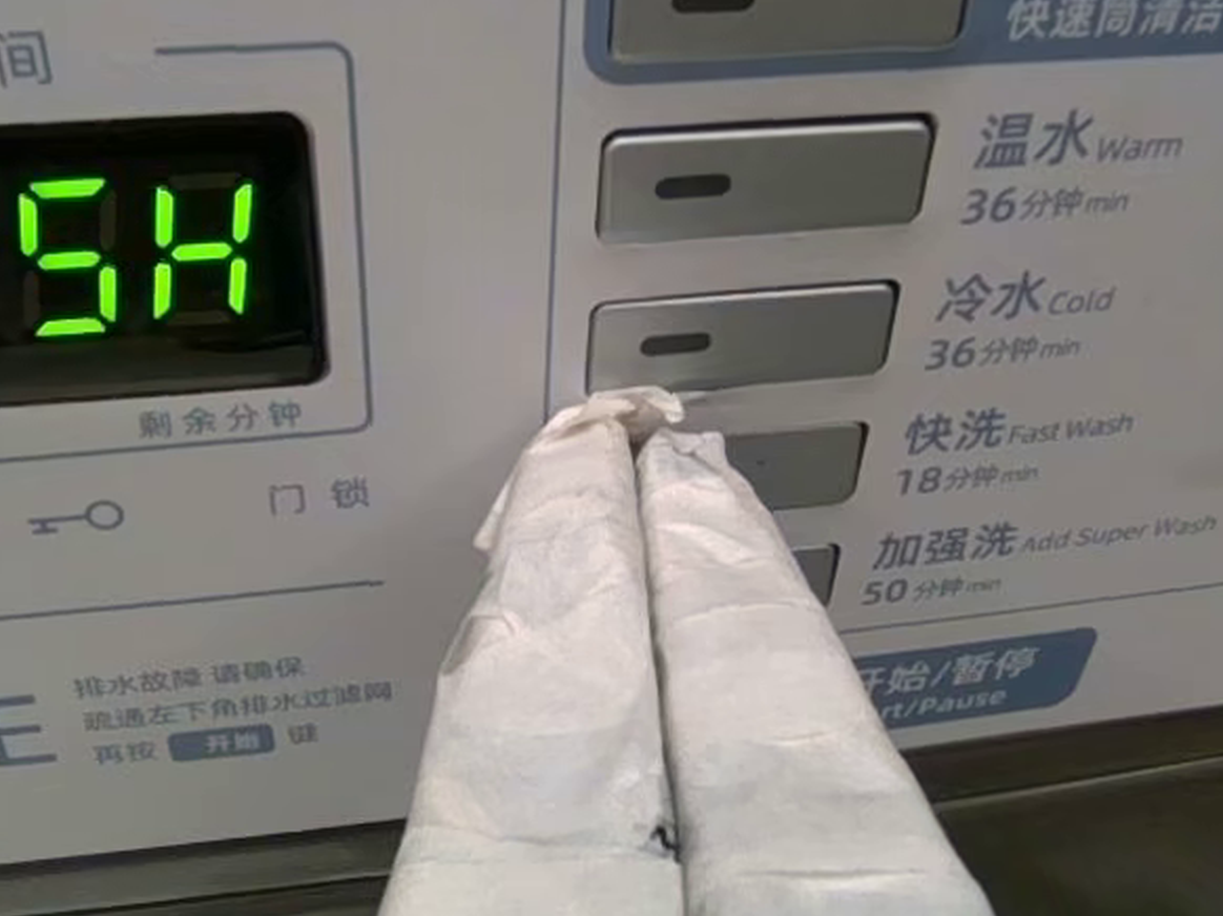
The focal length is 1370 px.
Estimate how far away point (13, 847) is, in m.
0.150
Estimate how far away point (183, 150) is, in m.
0.097
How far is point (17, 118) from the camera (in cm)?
9.4
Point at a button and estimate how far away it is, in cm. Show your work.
Location: (770, 179)
Opposite edges: (601, 188), (924, 171)
Span in the image = sqrt((924 - 601)^2 + (188 - 171)^2) = 323 px
Physical span ≈ 2.5 cm
Distance = focal length * physical span / span in the image = 1370 * 2.5 / 323 = 10.6 cm
